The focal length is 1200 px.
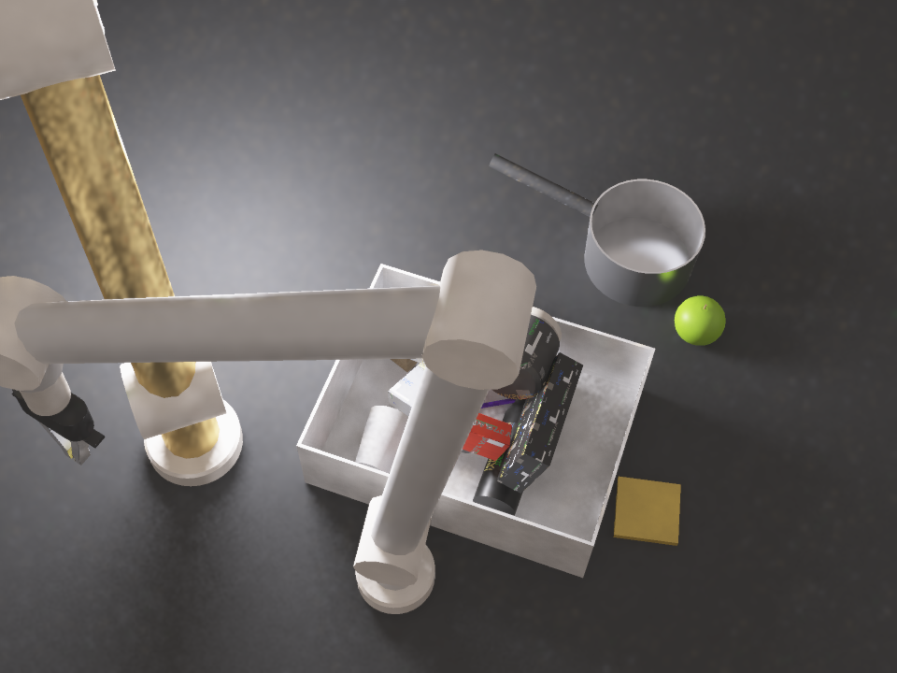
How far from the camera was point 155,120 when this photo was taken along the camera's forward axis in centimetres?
197.7

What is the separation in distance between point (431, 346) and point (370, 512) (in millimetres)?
569

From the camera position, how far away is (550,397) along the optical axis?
1559 millimetres

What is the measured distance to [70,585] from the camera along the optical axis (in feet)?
5.186

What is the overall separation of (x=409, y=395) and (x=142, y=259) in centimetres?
45.4

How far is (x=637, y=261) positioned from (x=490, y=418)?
411 millimetres

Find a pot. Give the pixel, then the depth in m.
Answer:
(631, 235), 1.868 m

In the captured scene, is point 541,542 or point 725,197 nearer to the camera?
point 541,542

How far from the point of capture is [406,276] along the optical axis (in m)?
1.692

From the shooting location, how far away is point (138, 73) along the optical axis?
202.7 centimetres

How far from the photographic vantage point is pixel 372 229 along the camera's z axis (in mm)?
1873

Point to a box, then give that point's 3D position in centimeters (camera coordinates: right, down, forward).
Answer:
(540, 425), at (11.7, 11.4, 153.1)

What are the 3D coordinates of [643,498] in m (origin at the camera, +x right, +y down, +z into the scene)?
(0.266, 0.221, 1.642)

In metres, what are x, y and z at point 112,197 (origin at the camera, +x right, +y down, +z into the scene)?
(-0.344, -0.142, 1.231)

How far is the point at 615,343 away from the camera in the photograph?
5.413 ft

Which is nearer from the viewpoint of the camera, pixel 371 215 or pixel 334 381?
pixel 334 381

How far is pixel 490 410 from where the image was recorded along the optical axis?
171.4 cm

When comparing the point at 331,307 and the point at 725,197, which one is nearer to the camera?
the point at 331,307

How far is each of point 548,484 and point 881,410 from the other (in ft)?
1.632
